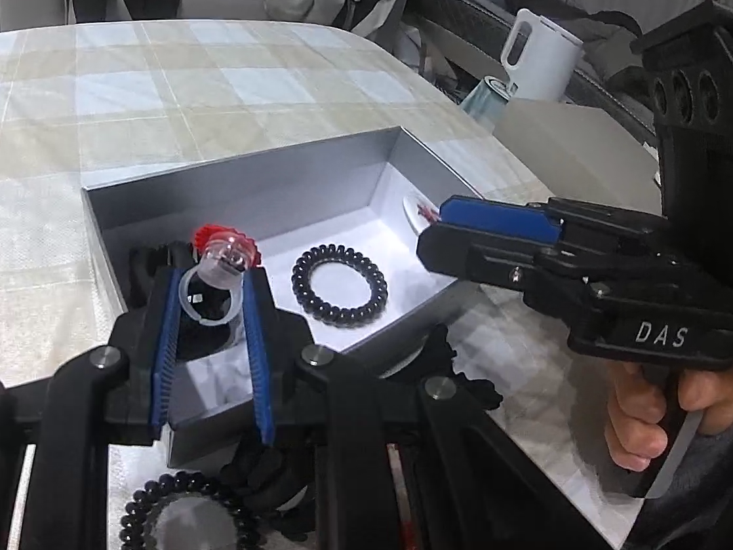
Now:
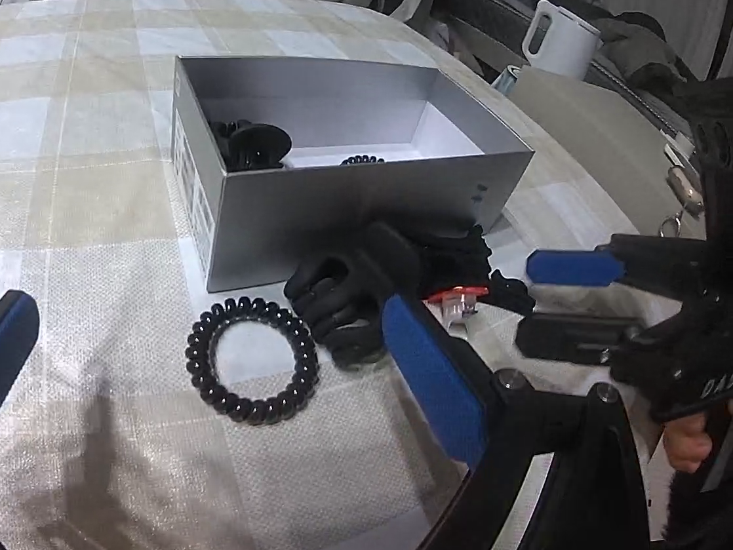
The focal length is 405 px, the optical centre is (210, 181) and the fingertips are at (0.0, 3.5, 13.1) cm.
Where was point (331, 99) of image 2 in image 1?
[282, 187]
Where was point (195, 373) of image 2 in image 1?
out of view
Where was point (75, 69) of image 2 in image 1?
[2, 139]
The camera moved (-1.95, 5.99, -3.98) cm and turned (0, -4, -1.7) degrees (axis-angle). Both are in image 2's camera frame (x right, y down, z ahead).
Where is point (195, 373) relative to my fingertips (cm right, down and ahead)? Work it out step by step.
Same point in image 1: out of view, so can't triangulate
Depth ≈ 13.4 cm
Right of the camera ≈ -0.5 cm
Down from the camera ≈ 6.9 cm
From the fingertips = (right, down, depth) − fingertips = (-0.5, 6.9, 13.4) − (0.0, 3.5, 13.1) = (-0.5, 3.4, 0.3) cm
Between the fingers? no
